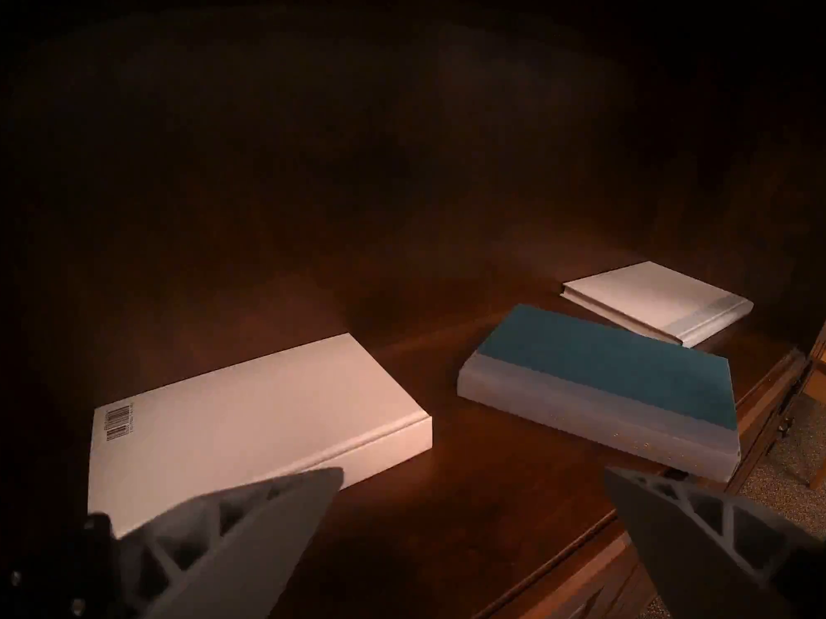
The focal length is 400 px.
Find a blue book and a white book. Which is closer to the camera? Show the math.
Blue book: at (643, 396), depth ≈ 34.7 cm
White book: at (650, 299), depth ≈ 55.7 cm
Comparison: 34.7 < 55.7
Answer: blue book
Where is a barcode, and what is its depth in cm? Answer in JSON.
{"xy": [116, 422], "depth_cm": 27.6}
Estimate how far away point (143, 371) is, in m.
0.302
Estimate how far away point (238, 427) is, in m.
0.283
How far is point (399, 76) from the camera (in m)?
0.314
